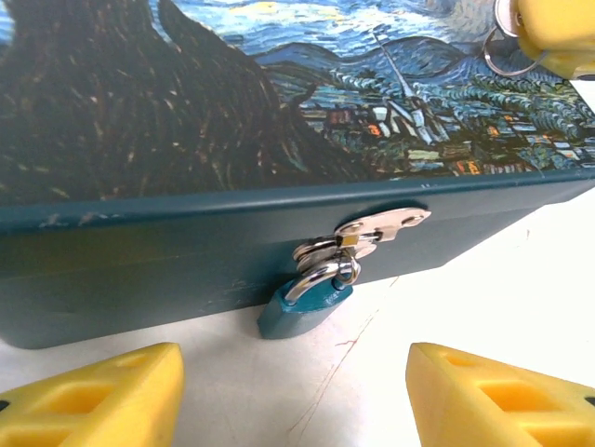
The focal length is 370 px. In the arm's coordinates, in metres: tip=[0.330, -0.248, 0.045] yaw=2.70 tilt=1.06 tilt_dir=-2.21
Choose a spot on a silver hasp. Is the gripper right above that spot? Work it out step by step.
Silver hasp: pixel (382, 228)
Spot straight below the gripper: (267, 380)
Gap right in the picture ≈ 0.005 m
Gap up in the picture ≈ 0.019 m
Picture right, in the arm's axes = (cos(yaw), sin(yaw)) = (cos(2.70), sin(2.70)) = (-0.904, 0.427)
Picture up, in the arm's axes = (-sin(yaw), cos(yaw)) = (-0.427, -0.904)
Move = gap right * picture right + gap up * picture up = 0.005 * (-0.904, 0.427) + 0.019 * (-0.427, -0.904) = (-0.013, -0.015) m
Goal = tip + move = (0.330, -0.248) + (-0.013, -0.015) = (0.317, -0.263) m
Distance to move = sqrt((-0.013)^2 + (-0.015)^2) = 0.01985 m
Lined up (within 0.02 m)? 0.01985 < 0.02, so yes
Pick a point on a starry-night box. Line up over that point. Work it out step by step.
Starry-night box: pixel (280, 94)
Spot straight below the gripper: (267, 380)
Gap right in the picture ≈ -0.020 m, after correcting for the viewing angle (in raw pixels, the point is right of the landing spot)
Gap up in the picture ≈ 0.036 m
Picture right, in the arm's axes = (cos(yaw), sin(yaw)) = (cos(2.70), sin(2.70)) = (-0.904, 0.427)
Picture up, in the arm's axes = (-sin(yaw), cos(yaw)) = (-0.427, -0.904)
Move = gap right * picture right + gap up * picture up = -0.020 * (-0.904, 0.427) + 0.036 * (-0.427, -0.904) = (0.003, -0.041) m
Goal = tip + move = (0.330, -0.248) + (0.003, -0.041) = (0.333, -0.289) m
Distance to move = sqrt(0.003^2 + (-0.041)^2) = 0.041 m
Lined up before moving (within 0.02 m)? 0.041 >= 0.02, so no
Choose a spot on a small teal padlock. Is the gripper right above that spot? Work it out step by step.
Small teal padlock: pixel (302, 307)
Spot straight below the gripper: (267, 380)
Gap right in the picture ≈ 0.001 m
Gap up in the picture ≈ 0.013 m
Picture right, in the arm's axes = (cos(yaw), sin(yaw)) = (cos(2.70), sin(2.70)) = (-0.904, 0.427)
Picture up, in the arm's axes = (-sin(yaw), cos(yaw)) = (-0.427, -0.904)
Move = gap right * picture right + gap up * picture up = 0.001 * (-0.904, 0.427) + 0.013 * (-0.427, -0.904) = (-0.006, -0.011) m
Goal = tip + move = (0.330, -0.248) + (-0.006, -0.011) = (0.324, -0.259) m
Distance to move = sqrt((-0.006)^2 + (-0.011)^2) = 0.013 m
Lined up (within 0.02 m)? 0.013 < 0.02, so yes
